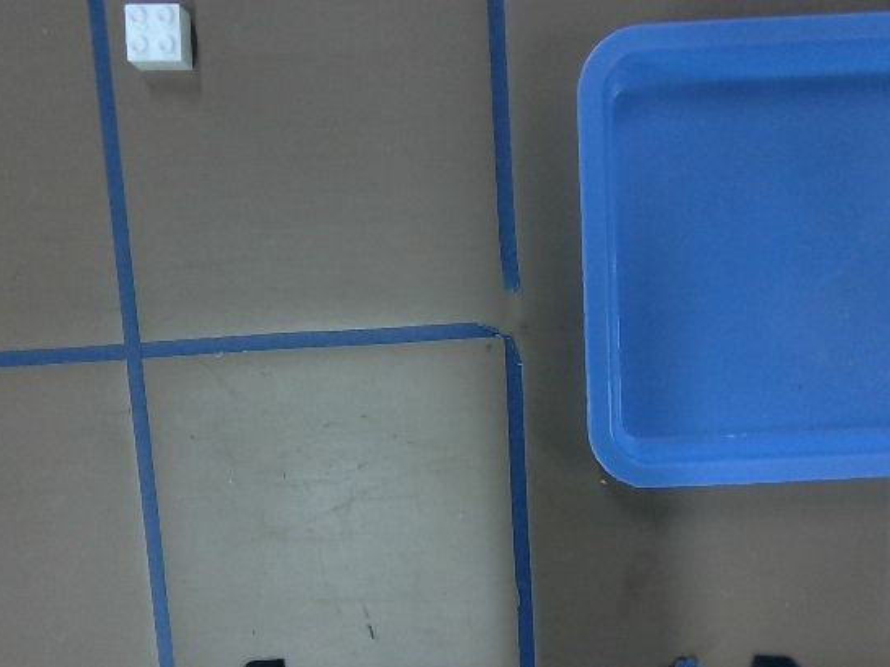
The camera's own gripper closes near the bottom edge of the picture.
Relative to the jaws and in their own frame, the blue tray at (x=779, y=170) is 0.181 metres right, 0.162 metres up and 0.318 metres forward.
